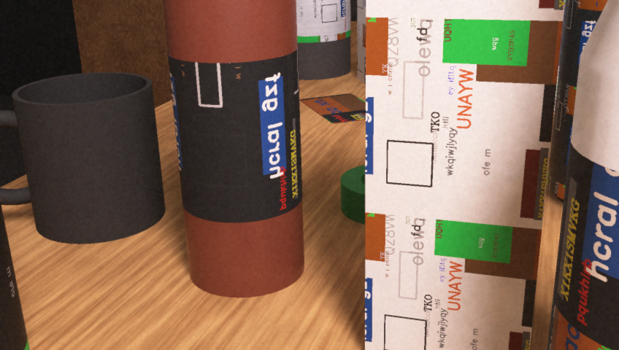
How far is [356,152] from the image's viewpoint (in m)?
0.538

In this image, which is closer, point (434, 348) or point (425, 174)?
point (425, 174)

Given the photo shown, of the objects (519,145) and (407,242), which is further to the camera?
(407,242)

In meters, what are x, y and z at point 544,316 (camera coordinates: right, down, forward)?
(0.107, 0.064, 0.323)

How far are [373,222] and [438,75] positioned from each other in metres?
0.063

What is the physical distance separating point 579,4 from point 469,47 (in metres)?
0.186

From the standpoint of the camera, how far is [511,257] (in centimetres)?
26.3

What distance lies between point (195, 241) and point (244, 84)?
85 mm

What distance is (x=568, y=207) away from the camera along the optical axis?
0.196 metres

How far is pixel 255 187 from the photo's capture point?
0.326m

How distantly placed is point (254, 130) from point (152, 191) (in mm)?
127

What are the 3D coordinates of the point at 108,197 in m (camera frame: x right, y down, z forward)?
(-0.112, 0.012, 0.398)

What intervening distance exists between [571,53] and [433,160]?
7.49 inches

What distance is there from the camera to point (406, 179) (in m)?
0.265

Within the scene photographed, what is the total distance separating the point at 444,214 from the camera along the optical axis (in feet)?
0.870

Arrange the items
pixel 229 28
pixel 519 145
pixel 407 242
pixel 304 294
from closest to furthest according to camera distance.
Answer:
pixel 519 145
pixel 407 242
pixel 229 28
pixel 304 294

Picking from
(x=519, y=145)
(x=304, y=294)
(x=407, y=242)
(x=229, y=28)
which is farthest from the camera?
(x=304, y=294)

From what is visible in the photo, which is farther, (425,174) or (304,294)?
(304,294)

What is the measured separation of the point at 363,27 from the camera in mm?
717

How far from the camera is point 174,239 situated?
1.335 feet

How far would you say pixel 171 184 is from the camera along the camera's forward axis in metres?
0.486

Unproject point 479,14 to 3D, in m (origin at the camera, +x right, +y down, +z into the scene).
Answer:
(0.057, -0.053, 0.236)

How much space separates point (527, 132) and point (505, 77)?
0.82 inches
